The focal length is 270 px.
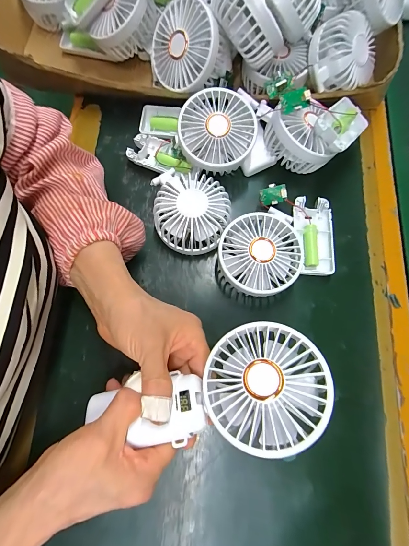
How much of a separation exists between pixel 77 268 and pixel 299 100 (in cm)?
28.2

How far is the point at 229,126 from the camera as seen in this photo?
0.297 meters

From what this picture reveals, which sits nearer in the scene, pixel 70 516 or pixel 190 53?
pixel 70 516

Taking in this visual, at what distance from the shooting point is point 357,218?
13.17 inches

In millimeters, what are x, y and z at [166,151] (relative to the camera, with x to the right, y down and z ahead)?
(-48, -151, 338)

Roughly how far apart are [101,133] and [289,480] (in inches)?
17.81

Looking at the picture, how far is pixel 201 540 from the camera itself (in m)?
0.251

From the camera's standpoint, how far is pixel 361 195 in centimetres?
34.6

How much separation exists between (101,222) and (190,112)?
0.531 feet

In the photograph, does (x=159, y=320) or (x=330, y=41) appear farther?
(x=330, y=41)

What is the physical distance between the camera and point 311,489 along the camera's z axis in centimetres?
25.6

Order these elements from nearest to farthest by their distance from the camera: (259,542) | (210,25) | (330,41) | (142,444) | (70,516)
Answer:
(70,516)
(142,444)
(259,542)
(210,25)
(330,41)

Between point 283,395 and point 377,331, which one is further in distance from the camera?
point 377,331

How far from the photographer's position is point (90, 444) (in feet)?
0.556

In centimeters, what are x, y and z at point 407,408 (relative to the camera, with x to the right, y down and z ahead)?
(21.1, 14.1, 28.2)

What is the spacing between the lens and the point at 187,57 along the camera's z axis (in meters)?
0.312

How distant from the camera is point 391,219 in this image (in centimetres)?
33.3

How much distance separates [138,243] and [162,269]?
0.047m

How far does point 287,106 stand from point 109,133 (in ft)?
0.737

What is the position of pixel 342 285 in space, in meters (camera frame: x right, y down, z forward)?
(0.158, 0.014, 0.309)

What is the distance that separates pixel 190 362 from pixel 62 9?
489 millimetres

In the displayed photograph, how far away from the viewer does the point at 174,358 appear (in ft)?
0.748

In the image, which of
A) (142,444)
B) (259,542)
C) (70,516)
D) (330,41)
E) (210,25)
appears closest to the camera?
(70,516)
